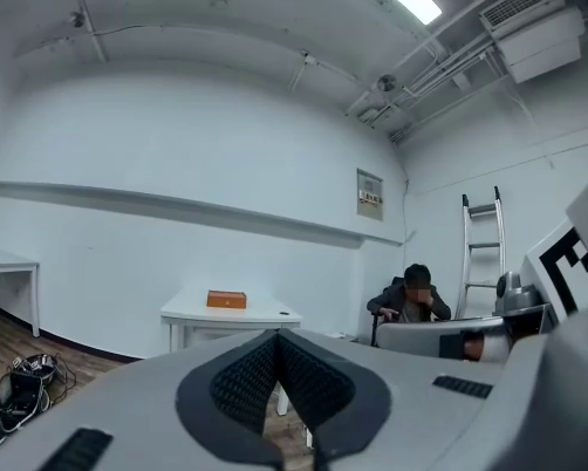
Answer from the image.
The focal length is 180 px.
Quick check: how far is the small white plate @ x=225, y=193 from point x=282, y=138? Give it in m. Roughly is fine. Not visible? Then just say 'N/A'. N/A
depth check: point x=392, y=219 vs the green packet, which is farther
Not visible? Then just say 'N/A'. N/A
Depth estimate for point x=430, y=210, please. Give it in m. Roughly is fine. About 2.0 m
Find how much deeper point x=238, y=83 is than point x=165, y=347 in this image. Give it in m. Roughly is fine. About 0.8 m
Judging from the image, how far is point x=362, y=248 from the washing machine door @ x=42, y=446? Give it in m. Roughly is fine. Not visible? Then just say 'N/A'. N/A
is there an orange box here Yes
